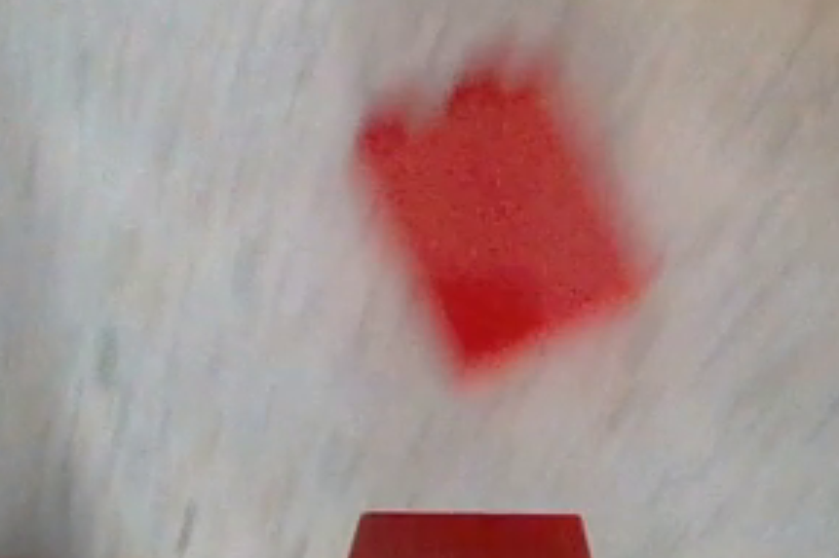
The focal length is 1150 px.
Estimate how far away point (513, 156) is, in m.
0.167
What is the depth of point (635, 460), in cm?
17.9
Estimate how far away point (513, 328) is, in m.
0.165
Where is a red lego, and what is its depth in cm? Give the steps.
Position in the image: (495, 203)
Edge pixels: (448, 102), (552, 328)
Size in pixels = sqrt((552 - 448)^2 + (328 - 102)^2) = 249 px
True size: about 3.6 cm
Depth = focal length * true size / size in pixels = 1150 * 3.6 / 249 = 16.6 cm
